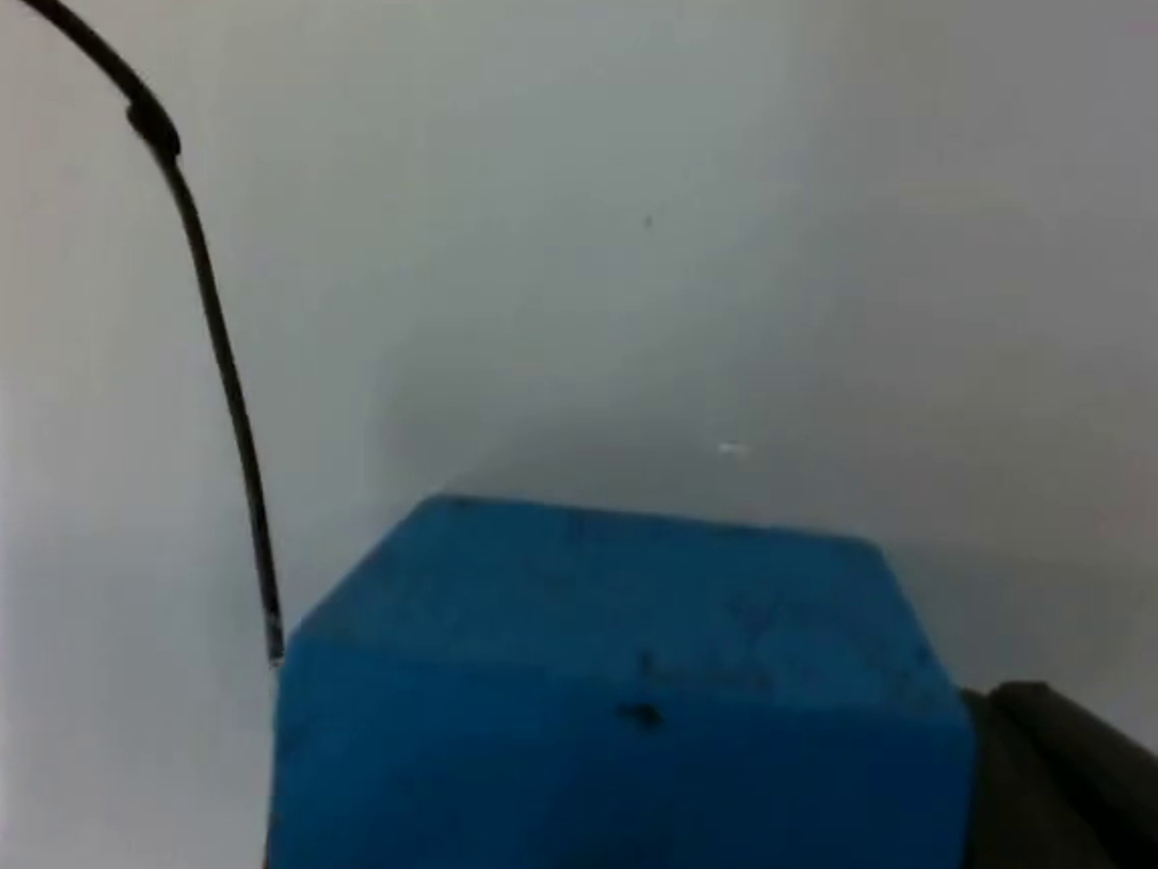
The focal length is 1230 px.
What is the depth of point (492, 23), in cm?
13.6
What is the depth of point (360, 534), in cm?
14.7
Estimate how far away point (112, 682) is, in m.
0.155
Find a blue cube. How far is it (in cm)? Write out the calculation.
Position in the image: (544, 696)
Edges: (279, 695), (954, 695)
Size in pixels = 954 − 279 = 675 px
Actual size ≈ 5.2 cm
Depth = focal length × actual size / size in pixels = 1230 × 5.2 / 675 = 9.5 cm
